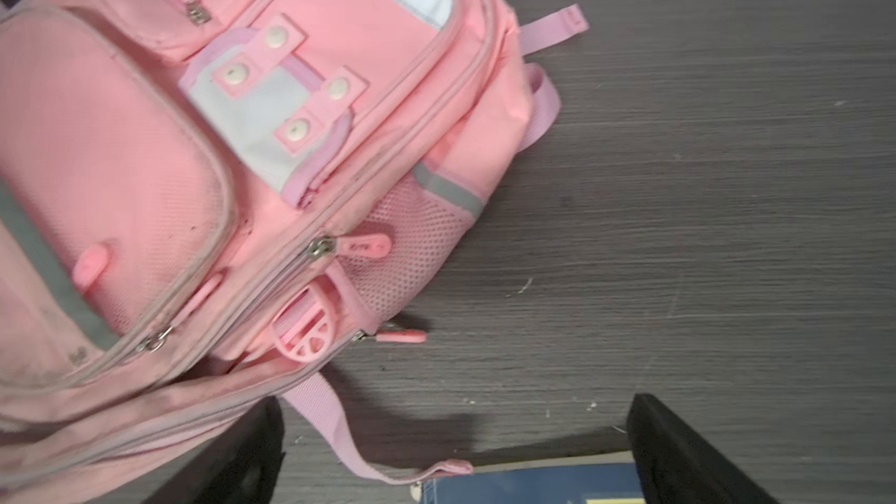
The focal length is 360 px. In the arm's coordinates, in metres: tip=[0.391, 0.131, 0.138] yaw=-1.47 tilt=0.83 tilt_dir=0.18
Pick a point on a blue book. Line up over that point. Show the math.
Blue book: pixel (586, 490)
Going straight down, the gripper lands at: (476, 379)
Error right in the image ≈ 0.057 m
Error up in the image ≈ -0.049 m
Image right, in the arm's axes = (cos(yaw), sin(yaw)) = (cos(-1.47), sin(-1.47)) = (0.101, -0.995)
Image up, in the arm's axes = (-sin(yaw), cos(yaw)) = (0.995, 0.101)
Move = error right × image right + error up × image up = 0.057 × (0.101, -0.995) + (-0.049) × (0.995, 0.101) = (-0.043, -0.062) m
Goal = tip + move = (0.391, 0.131) + (-0.043, -0.062) = (0.348, 0.069) m
Distance to move = √((-0.043)² + (-0.062)²) = 0.075 m
Lined up before the move (within 0.02 m)? 0.075 ≥ 0.02, so no
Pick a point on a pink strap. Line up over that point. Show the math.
Pink strap: pixel (314, 399)
Going straight down, the gripper lands at: (476, 379)
Error right in the image ≈ -0.088 m
Error up in the image ≈ -0.008 m
Image right, in the arm's axes = (cos(yaw), sin(yaw)) = (cos(-1.47), sin(-1.47)) = (0.101, -0.995)
Image up, in the arm's axes = (-sin(yaw), cos(yaw)) = (0.995, 0.101)
Move = error right × image right + error up × image up = -0.088 × (0.101, -0.995) + (-0.008) × (0.995, 0.101) = (-0.017, 0.087) m
Goal = tip + move = (0.391, 0.131) + (-0.017, 0.087) = (0.374, 0.218) m
Distance to move = √((-0.017)² + 0.087²) = 0.089 m
Lined up before the move (within 0.02 m)? 0.089 ≥ 0.02, so no
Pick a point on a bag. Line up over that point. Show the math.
Bag: pixel (261, 103)
Going straight down, the gripper lands at: (476, 379)
Error right in the image ≈ -0.121 m
Error up in the image ≈ 0.143 m
Image right, in the arm's axes = (cos(yaw), sin(yaw)) = (cos(-1.47), sin(-1.47)) = (0.101, -0.995)
Image up, in the arm's axes = (-sin(yaw), cos(yaw)) = (0.995, 0.101)
Move = error right × image right + error up × image up = -0.121 × (0.101, -0.995) + 0.143 × (0.995, 0.101) = (0.130, 0.135) m
Goal = tip + move = (0.391, 0.131) + (0.130, 0.135) = (0.521, 0.266) m
Distance to move = √(0.130² + 0.135²) = 0.187 m
Lined up before the move (within 0.02 m)? 0.187 ≥ 0.02, so no
